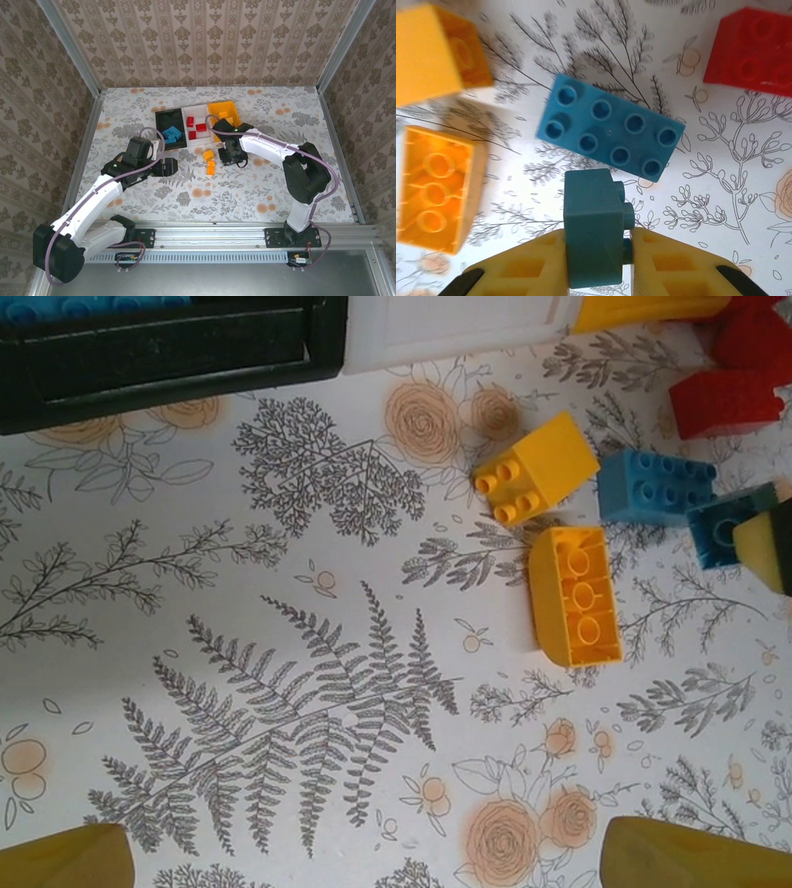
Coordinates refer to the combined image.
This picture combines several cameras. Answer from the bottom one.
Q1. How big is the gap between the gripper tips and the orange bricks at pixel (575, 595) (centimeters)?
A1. 20.5 cm

